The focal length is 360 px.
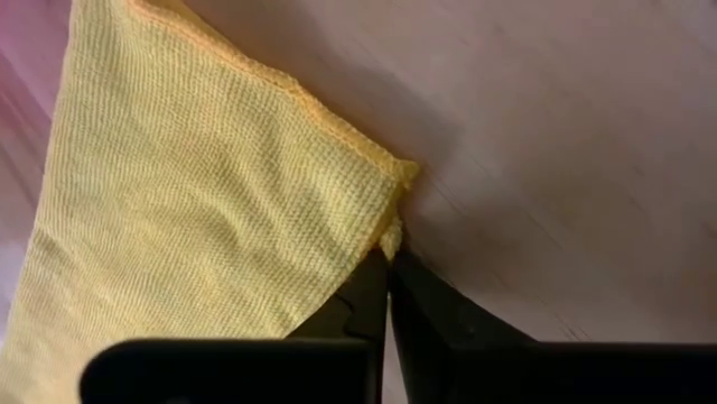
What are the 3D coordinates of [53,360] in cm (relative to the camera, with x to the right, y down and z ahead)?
(-15.7, 7.9, 18.3)

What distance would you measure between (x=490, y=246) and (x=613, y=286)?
0.027 meters

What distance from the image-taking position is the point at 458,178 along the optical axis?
8.7 cm

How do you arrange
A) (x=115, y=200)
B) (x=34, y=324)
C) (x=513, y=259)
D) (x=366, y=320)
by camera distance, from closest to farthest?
(x=366, y=320)
(x=513, y=259)
(x=115, y=200)
(x=34, y=324)

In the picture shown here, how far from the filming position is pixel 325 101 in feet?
0.318

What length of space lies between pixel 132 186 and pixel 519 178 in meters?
0.129

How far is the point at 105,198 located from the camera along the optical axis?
0.138 m

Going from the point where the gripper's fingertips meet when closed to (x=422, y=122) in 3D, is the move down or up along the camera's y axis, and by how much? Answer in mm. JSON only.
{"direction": "up", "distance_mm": 39}

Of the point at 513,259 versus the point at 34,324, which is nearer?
the point at 513,259

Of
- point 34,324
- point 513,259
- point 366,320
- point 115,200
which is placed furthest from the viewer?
point 34,324

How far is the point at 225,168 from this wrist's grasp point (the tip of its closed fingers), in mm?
60

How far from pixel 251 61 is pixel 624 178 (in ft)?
0.314

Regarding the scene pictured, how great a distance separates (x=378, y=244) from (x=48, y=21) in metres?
0.152

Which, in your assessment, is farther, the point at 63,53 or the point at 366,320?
the point at 63,53

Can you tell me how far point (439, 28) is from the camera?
0.082m

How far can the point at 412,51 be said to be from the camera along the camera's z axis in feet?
0.281

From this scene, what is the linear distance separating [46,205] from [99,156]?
4.4cm

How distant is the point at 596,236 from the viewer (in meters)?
0.078

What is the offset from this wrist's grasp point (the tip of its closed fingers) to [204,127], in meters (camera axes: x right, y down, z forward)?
(-0.059, -0.043, 0.002)

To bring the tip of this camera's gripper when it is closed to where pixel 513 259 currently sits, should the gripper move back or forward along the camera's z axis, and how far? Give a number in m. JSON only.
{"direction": "back", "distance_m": 0.024}

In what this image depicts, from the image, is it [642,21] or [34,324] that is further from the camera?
[34,324]

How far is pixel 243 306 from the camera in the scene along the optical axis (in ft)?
0.387

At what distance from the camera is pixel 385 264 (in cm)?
9.4

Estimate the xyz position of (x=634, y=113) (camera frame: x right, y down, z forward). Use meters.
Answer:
(0.054, -0.018, 0.071)

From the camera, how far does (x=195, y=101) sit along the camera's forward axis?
0.111 meters

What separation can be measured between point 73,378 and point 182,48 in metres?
0.174

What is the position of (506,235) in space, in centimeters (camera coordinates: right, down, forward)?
(3.4, 0.7, 8.5)
